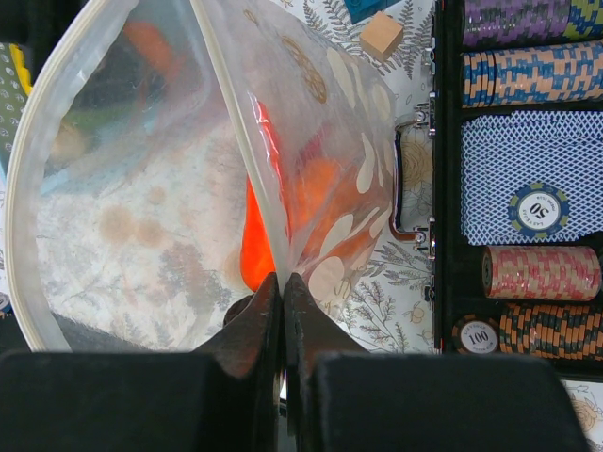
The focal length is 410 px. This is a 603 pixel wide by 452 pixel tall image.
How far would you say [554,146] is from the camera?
0.996ft

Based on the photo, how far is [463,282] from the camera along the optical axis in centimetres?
32.3

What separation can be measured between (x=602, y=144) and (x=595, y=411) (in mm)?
207

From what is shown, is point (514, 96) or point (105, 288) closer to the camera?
point (514, 96)

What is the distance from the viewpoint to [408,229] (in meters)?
0.351

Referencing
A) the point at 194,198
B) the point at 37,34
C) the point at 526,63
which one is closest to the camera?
the point at 37,34

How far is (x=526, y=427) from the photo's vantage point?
0.031m

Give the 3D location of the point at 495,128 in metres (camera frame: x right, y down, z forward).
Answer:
(0.145, -0.073, 0.312)

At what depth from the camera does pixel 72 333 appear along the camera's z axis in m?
0.429

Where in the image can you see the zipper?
(10, 235)

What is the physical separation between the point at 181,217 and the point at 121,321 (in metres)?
0.130

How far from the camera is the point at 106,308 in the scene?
0.419 metres

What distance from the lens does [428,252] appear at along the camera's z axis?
1.038ft

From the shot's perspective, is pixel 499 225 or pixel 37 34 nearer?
pixel 37 34

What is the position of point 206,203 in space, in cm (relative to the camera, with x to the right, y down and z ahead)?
(-9.2, -2.1, 39.2)

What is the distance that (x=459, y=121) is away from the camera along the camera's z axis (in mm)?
316

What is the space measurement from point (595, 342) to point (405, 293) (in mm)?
135
